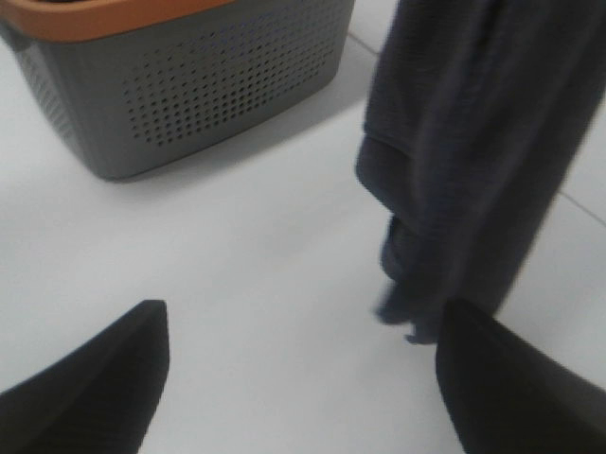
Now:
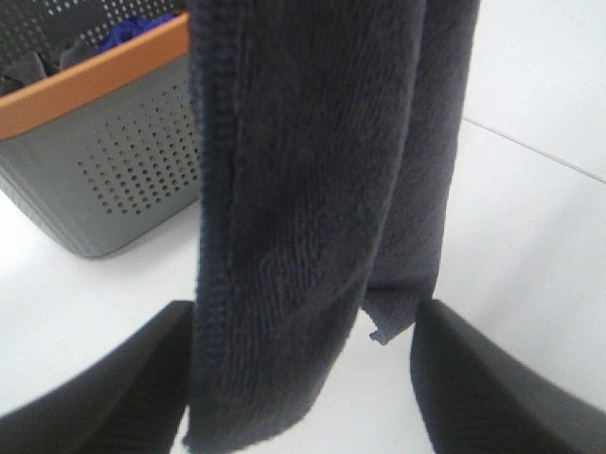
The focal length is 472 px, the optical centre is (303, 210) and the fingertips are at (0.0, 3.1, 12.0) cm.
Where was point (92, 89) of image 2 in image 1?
[165, 10]
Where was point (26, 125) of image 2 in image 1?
[90, 34]
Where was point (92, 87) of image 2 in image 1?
[165, 9]
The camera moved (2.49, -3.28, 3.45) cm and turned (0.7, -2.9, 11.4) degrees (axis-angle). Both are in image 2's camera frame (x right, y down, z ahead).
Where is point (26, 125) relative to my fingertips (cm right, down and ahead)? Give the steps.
Match in image 1: (90, 34)
Lens distortion: small
With the camera's turn undone = (90, 34) rotated by (-0.7, 2.9, -11.4) degrees = (90, 86)
Shift in x = 90 − 26 = 64 px
Pixels from centre = 90 − 303 = -213 px
Depth = (focal length × move right − pixels from centre × move ahead) ÷ shift = (472 × 2.49 − (-213) × 3.45) ÷ 64 = (1175.28 − (-734.85)) ÷ 64 = 1910.13 ÷ 64 = 29.8 cm
Right of the camera ≈ -17.2 cm
Down from the camera ≈ -5.3 cm
From the fingertips = (right, down, depth) − fingertips = (-17.2, -5.3, 29.8) − (0.0, 3.1, 12.0) = (-17.2, -8.4, 17.8) cm
Would closing now pinch that exact spot? no
